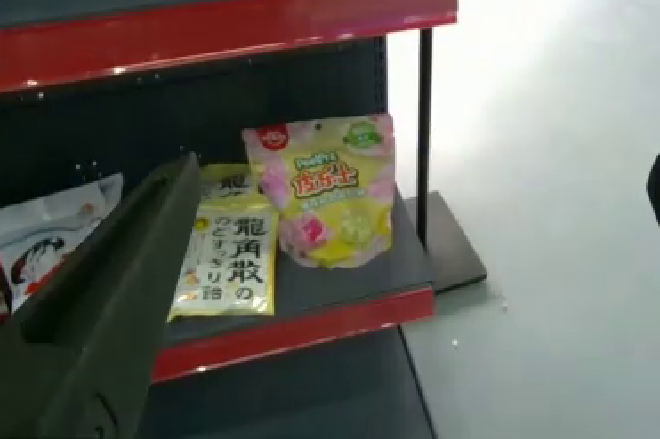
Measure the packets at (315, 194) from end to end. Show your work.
Real span ≈ 14.9 cm
Opposite edges: (270, 199), (394, 187)
Span in pixels = √((394 - 270)² + (199 - 187)²) = 125 px
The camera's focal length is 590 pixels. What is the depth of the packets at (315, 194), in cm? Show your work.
Distance from the camera = focal length × real span / span in pixels = 590 × 14.9 / 125 = 70.3 cm
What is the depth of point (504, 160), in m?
1.744
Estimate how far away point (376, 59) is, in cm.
85.3
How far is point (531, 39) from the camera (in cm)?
217.3
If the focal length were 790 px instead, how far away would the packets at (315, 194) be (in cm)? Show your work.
Distance from the camera = focal length × real span / span in pixels = 790 × 14.9 / 125 = 94.2 cm
